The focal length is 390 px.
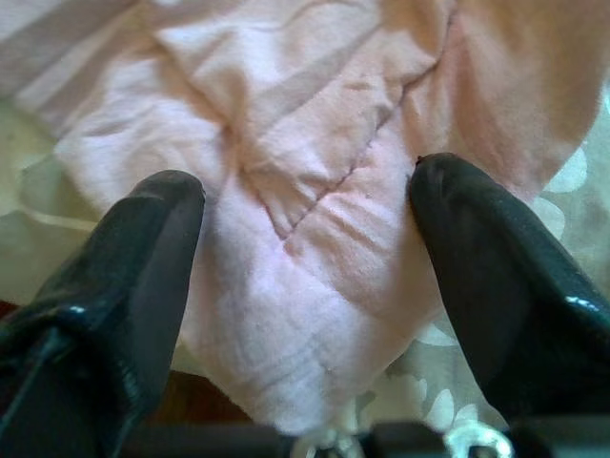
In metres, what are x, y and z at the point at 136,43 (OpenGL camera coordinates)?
(-0.046, 0.051, -0.106)

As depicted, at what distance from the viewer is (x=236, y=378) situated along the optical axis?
9.2cm

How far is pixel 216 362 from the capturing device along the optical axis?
94 mm

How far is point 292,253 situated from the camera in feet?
0.336

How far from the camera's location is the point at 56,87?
0.109 m

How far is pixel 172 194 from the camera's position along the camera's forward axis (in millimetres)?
82

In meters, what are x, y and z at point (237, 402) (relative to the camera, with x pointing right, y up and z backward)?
(-0.016, -0.044, -0.093)

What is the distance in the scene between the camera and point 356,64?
0.104m

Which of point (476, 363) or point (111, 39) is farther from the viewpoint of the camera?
point (111, 39)

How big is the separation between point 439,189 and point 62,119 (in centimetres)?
10.8

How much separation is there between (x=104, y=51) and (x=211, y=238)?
0.061 metres

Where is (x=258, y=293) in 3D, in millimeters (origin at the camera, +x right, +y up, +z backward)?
(-11, -17, -97)

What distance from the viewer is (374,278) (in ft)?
0.324

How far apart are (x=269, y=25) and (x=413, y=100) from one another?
0.148 feet

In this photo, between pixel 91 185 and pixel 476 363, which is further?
pixel 91 185

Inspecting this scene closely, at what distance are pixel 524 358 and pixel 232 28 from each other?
0.336 feet

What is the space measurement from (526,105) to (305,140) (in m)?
0.056

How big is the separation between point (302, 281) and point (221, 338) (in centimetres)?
2.5

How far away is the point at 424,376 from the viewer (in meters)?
0.119

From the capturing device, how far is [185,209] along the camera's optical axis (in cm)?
8.4

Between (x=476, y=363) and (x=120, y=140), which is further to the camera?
(x=120, y=140)
